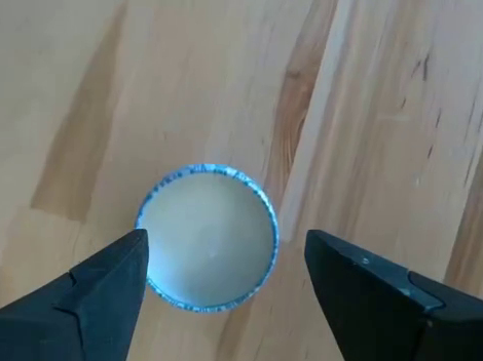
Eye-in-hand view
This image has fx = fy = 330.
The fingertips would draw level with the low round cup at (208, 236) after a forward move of 1.0 in.
